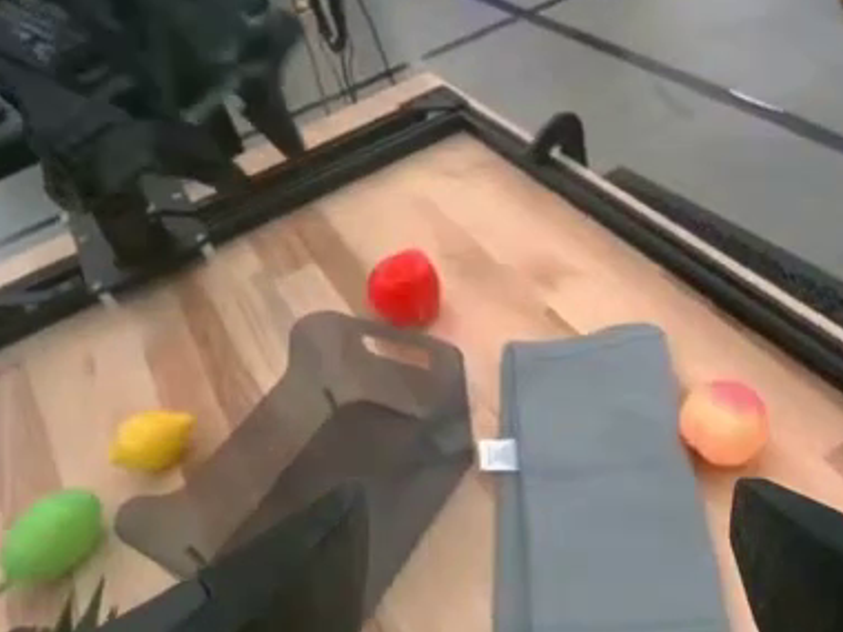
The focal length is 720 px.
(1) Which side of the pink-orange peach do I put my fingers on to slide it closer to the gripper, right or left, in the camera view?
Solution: right
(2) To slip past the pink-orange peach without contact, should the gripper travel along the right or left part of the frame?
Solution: left
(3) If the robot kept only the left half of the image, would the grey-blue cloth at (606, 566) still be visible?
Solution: no
